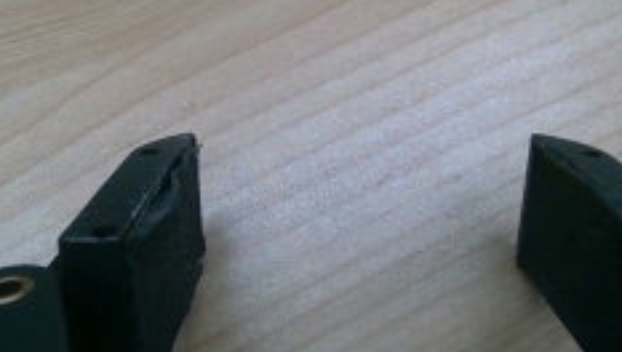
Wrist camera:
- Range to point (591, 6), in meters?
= 0.136
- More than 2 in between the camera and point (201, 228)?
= Yes
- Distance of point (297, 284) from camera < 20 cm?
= Yes
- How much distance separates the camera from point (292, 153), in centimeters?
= 11.7
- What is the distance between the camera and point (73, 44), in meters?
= 0.129
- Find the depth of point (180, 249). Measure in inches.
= 3.3
